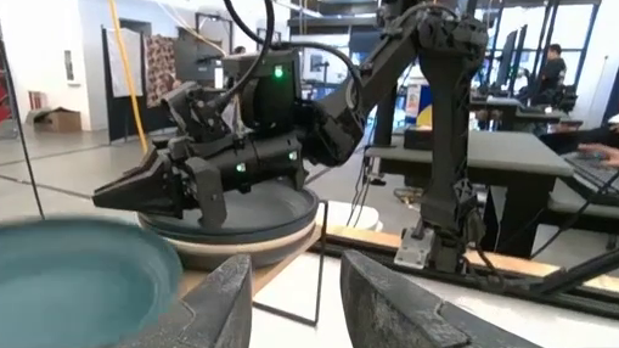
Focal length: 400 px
Determine the axial distance between the fingertips and the dark teal plate seen at <18, 284>. (in inches) -> roughly 7.6 inches
Left/right offset of the dark teal plate seen at <18, 284> with respect to the end effector, in inches? -> left 8.5 inches
Tell me whether the dark teal plate seen at <18, 284> is above or below the gripper axis in the wrist view, and how far. (in inches) -> down 4.8 inches
